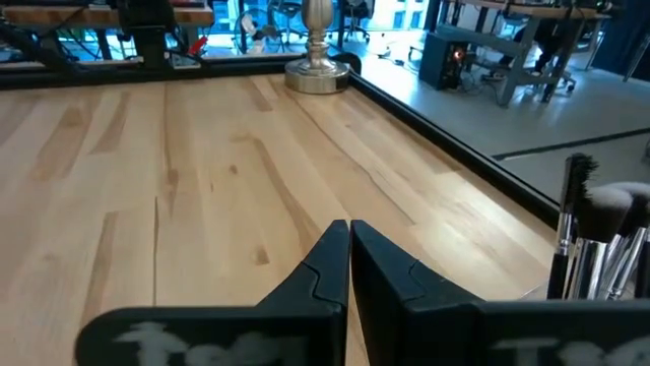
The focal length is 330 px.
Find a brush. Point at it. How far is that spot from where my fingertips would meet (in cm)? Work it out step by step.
Where the fingertips would meet: at (355, 236), depth ≈ 10.9 cm
Brush: at (603, 206), depth ≈ 14.9 cm
Ahead = object depth - fingertip depth = 14.9 - 10.9 = 4.0 cm
Right of the fingertips ≈ 11.7 cm
Down from the fingertips ≈ -0.6 cm
Total distance = sqrt(ahead^2 + right^2 + down^2) = sqrt(4.0^2 + 11.7^2 + (-0.6)^2) = 12.4 cm
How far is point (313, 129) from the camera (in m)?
0.486
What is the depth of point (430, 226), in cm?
31.6
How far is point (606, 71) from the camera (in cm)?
396.1
